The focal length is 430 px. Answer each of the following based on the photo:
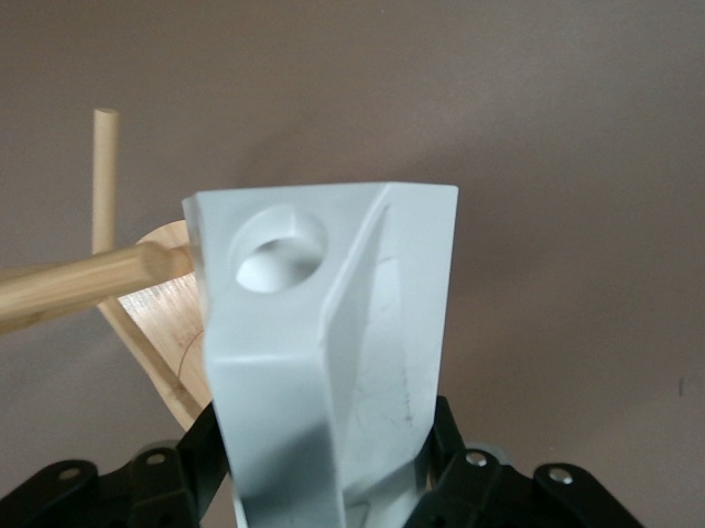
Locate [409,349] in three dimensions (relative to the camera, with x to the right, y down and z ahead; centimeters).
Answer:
(1.6, 2.4, 12.7)

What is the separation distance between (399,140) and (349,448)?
304 mm

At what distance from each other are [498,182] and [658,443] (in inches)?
12.33

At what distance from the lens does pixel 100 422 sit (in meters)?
0.368

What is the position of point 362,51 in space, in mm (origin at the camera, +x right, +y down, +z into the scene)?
(6, -188, 366)

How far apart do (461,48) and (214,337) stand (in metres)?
0.374

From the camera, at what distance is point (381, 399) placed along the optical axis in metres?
0.126

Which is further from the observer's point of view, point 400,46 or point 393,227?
point 400,46

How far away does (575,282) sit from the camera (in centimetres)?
40.4

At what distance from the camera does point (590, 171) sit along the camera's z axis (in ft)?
1.302

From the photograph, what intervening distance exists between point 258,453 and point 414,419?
0.175 ft

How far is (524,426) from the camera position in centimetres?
41.0

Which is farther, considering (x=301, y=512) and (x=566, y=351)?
(x=566, y=351)

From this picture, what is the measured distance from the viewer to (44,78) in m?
0.342

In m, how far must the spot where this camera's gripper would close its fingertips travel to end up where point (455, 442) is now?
0.058

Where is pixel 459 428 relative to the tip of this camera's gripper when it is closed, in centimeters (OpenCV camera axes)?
(10.9, 9.0, 23.9)

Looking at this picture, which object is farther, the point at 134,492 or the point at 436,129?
the point at 436,129

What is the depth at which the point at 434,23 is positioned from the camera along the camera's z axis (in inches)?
14.60

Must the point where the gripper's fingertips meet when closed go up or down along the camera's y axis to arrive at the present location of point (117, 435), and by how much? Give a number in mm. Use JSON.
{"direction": "down", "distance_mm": 84}

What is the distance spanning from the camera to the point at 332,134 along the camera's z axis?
36.9 cm

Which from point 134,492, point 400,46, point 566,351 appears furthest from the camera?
point 566,351

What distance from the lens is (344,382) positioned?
0.346 ft

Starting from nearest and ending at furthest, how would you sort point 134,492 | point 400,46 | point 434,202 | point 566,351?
point 134,492
point 434,202
point 400,46
point 566,351

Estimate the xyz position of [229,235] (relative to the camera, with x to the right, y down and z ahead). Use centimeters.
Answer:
(-3.3, -0.8, 11.0)

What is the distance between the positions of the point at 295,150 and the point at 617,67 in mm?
307

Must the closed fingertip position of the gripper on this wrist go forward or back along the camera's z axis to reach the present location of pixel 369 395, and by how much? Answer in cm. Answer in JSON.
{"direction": "back", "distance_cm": 4.0}

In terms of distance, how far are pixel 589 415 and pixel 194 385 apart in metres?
0.375
